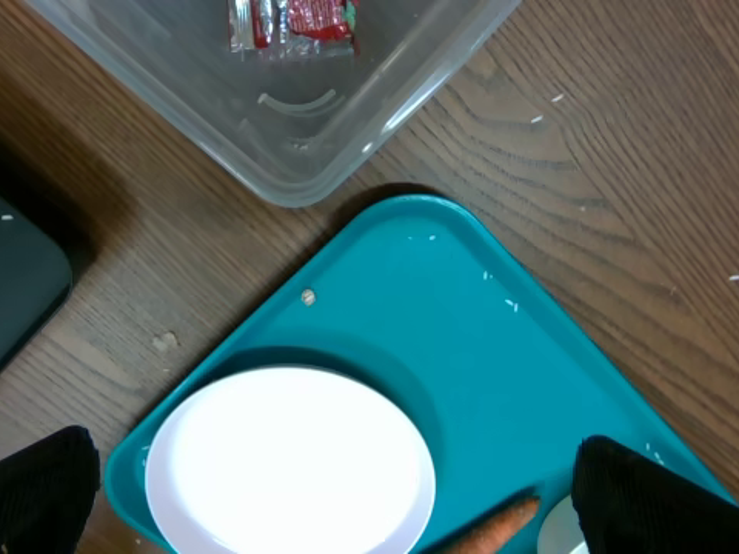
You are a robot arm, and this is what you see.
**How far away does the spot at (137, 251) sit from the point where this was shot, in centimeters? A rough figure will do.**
28 centimeters

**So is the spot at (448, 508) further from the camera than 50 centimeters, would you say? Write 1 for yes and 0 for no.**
0

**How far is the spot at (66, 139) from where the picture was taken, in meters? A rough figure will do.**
0.26 meters

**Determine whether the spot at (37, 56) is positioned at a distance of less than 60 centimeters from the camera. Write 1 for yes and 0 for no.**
1

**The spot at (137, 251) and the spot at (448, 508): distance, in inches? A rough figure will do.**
11 inches

